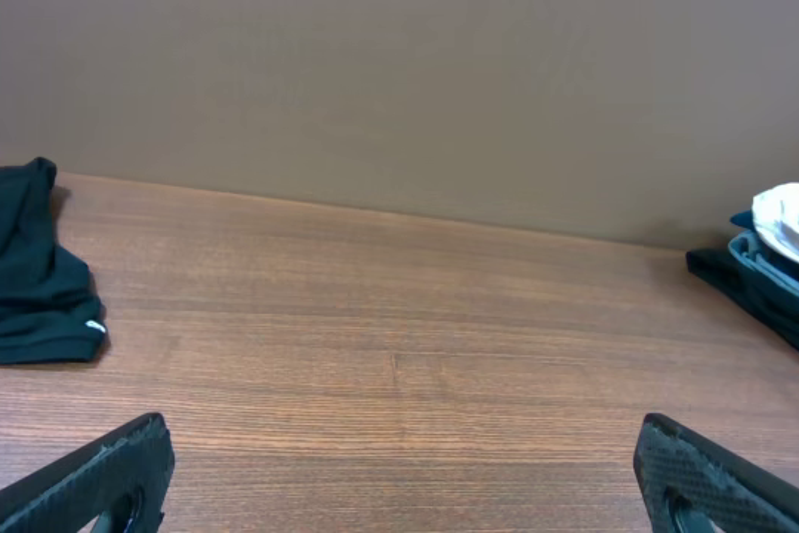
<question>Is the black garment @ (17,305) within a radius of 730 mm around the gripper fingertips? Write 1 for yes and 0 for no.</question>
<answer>1</answer>
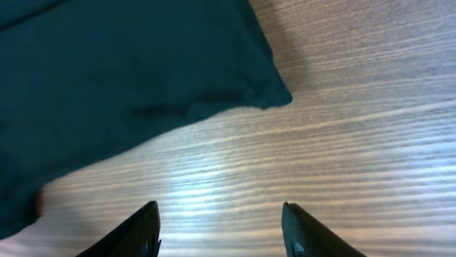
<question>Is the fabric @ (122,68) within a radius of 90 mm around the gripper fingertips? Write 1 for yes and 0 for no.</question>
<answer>0</answer>
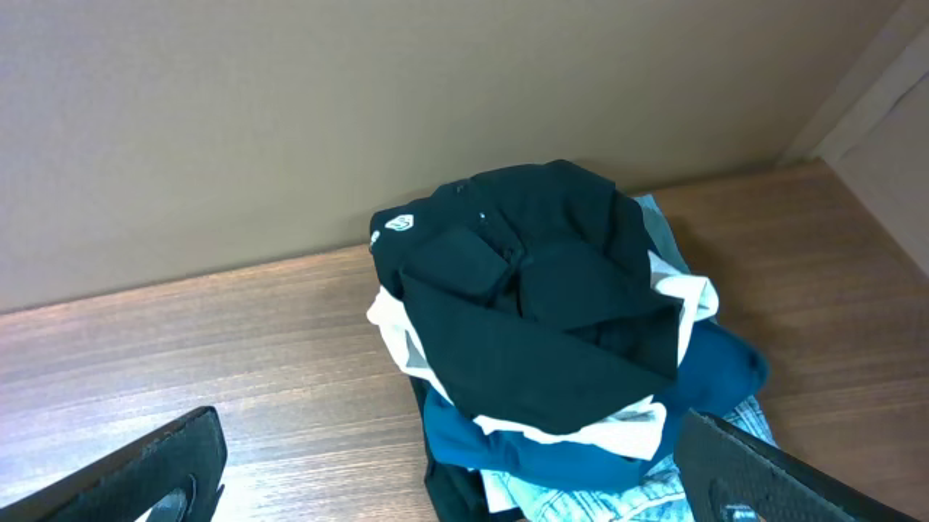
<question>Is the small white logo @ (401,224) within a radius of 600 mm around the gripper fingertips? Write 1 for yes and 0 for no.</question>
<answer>1</answer>
